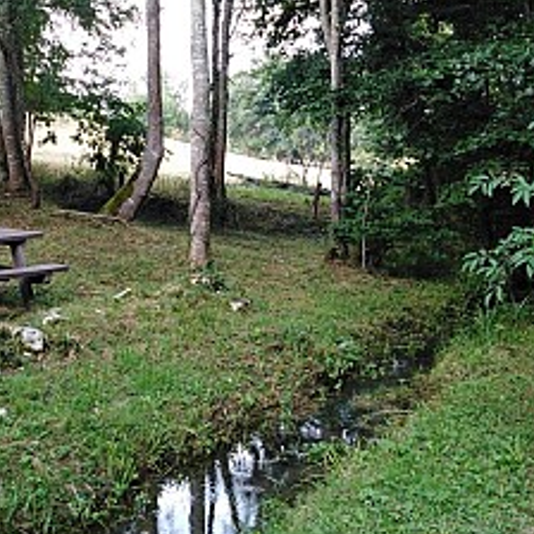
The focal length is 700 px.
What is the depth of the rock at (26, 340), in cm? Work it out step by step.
Edge pixels: (12, 337), (45, 337)
Real size ≈ 28.0 cm
Size in the image = 45 - 12 = 33 px
Distance = focal length * real size / size in the image = 700 * 28.0 / 33 = 593.9 cm
